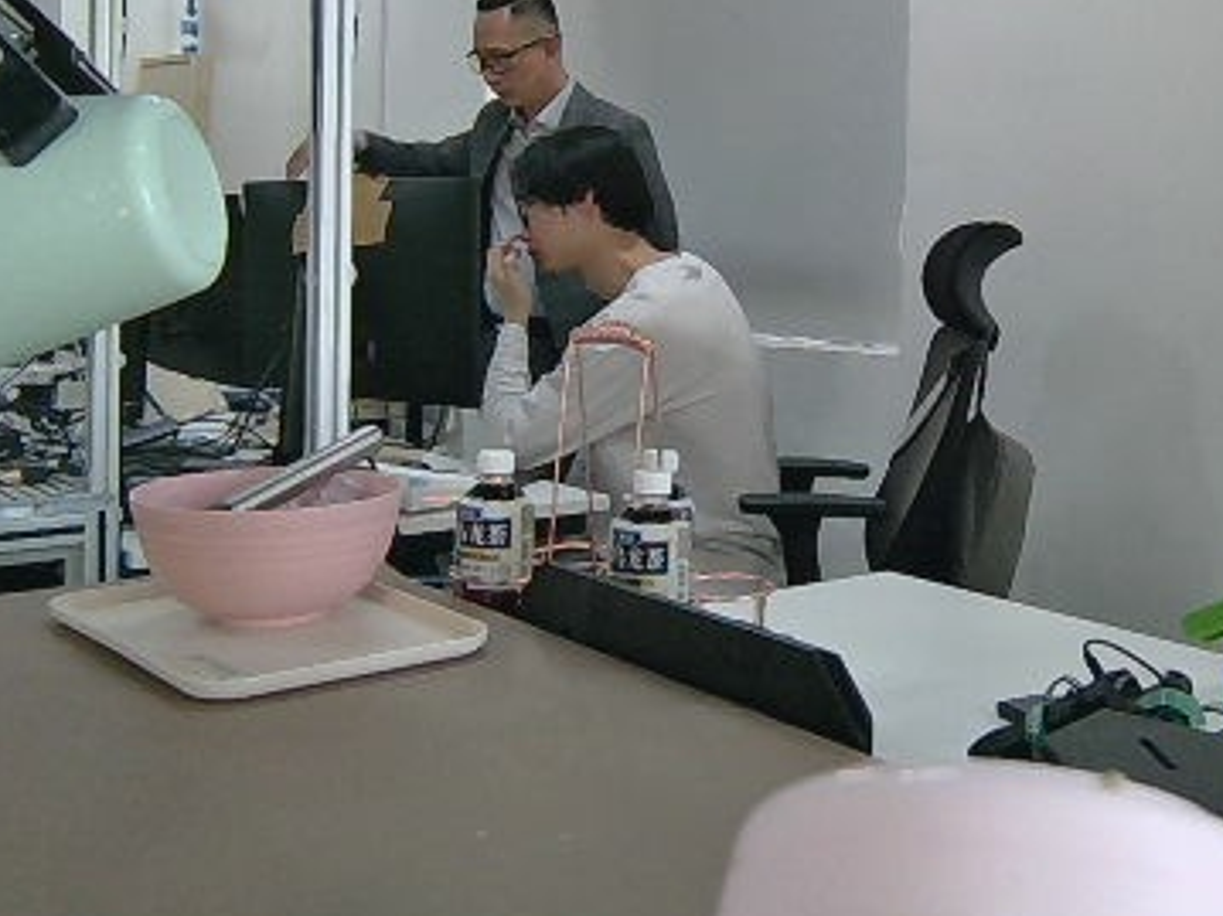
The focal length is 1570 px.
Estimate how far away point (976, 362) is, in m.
2.732
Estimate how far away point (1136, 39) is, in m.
3.096
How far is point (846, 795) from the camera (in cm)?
13.0
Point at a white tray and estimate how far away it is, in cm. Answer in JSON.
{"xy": [390, 628], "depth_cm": 116.5}
